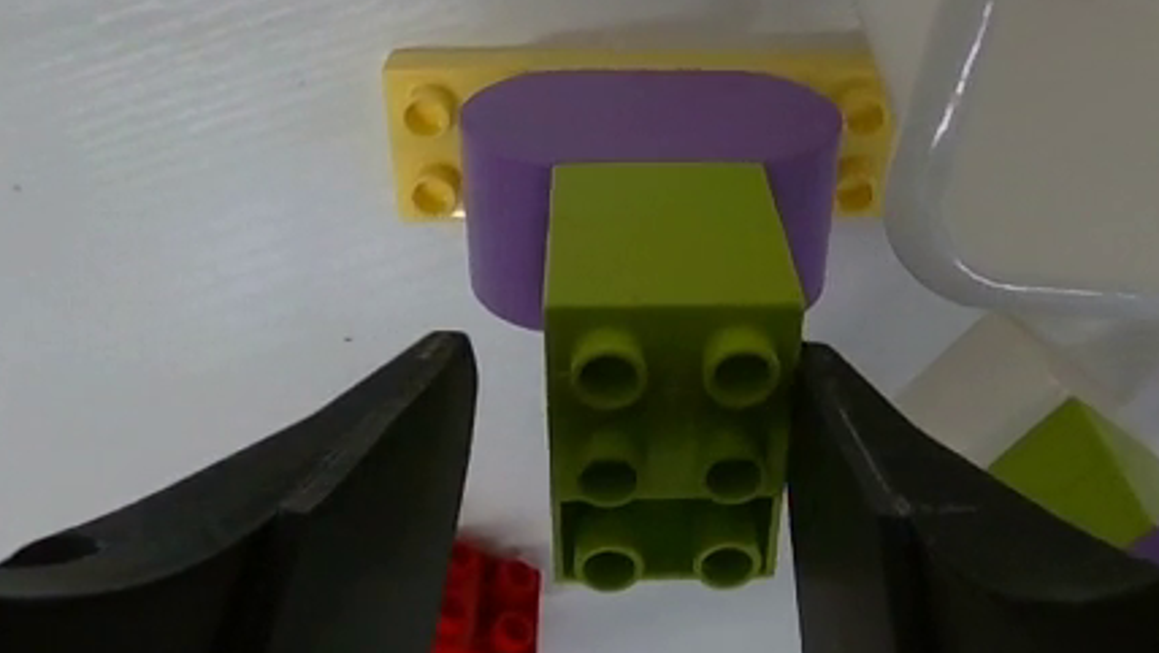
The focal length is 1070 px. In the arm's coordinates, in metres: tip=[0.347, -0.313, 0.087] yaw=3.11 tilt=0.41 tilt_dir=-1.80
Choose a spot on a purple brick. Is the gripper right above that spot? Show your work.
Purple brick: at (540, 123)
Spot straight below the gripper: (614, 361)
Offset right in the picture ≈ -0.011 m
Offset up in the picture ≈ 0.022 m
Picture right, in the arm's axes = (cos(yaw), sin(yaw)) = (cos(3.11), sin(3.11)) = (-1.000, 0.032)
Picture up, in the arm's axes = (-sin(yaw), cos(yaw)) = (-0.032, -1.000)
Move = offset right · picture right + offset up · picture up = -0.011 · (-1.000, 0.032) + 0.022 · (-0.032, -1.000) = (0.010, -0.022) m
Target = tip + move = (0.347, -0.313) + (0.010, -0.022) = (0.357, -0.335) m
Length of the move = √(0.010² + (-0.022)²) = 0.024 m
Lined up (within 0.02 m)? 0.024 ≥ 0.02, so no
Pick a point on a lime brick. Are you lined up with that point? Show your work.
Lime brick: at (1076, 464)
Spot straight below the gripper: (614, 361)
Offset right in the picture ≈ 0.094 m
Offset up in the picture ≈ -0.055 m
Picture right, in the arm's axes = (cos(yaw), sin(yaw)) = (cos(3.11), sin(3.11)) = (-1.000, 0.032)
Picture up, in the arm's axes = (-sin(yaw), cos(yaw)) = (-0.032, -1.000)
Move = offset right · picture right + offset up · picture up = 0.094 · (-1.000, 0.032) + (-0.055) · (-0.032, -1.000) = (-0.092, 0.058) m
Target = tip + move = (0.347, -0.313) + (-0.092, 0.058) = (0.255, -0.255) m
Length of the move = √((-0.092)² + 0.058²) = 0.109 m
Lined up (within 0.02 m)? 0.109 ≥ 0.02, so no
